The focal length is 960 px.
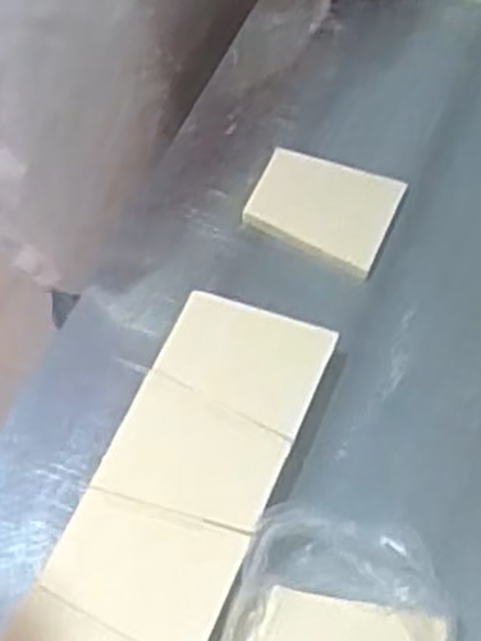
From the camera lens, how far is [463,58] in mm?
835

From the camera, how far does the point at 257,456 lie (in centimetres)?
58.1

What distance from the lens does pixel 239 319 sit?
24.98 inches

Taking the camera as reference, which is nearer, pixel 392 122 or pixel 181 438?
pixel 181 438

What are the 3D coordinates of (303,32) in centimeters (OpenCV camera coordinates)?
(5.3, -24.8, 85.5)

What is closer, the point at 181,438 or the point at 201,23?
the point at 181,438

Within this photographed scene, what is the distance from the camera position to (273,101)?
0.806 m

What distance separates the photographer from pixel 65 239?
1.137 m

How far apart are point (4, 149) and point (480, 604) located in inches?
27.62

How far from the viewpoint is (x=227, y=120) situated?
0.782 m

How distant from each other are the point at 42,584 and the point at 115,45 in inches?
21.45

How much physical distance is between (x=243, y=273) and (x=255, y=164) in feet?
0.339

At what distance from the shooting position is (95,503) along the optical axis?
22.24 inches

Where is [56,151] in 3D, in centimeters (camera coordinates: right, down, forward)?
(-19.4, -17.7, 101.8)

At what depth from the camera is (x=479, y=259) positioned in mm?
723

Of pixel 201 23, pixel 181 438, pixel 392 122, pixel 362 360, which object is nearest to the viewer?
pixel 181 438

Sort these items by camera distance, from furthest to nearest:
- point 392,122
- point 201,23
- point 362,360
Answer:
point 201,23, point 392,122, point 362,360

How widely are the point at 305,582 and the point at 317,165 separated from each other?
13.26 inches

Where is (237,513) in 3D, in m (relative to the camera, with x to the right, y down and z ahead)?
(-0.002, 0.113, 0.560)

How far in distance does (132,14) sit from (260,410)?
443 mm

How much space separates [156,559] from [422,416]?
21.2 cm

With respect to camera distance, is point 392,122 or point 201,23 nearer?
point 392,122

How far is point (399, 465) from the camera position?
62.6 centimetres
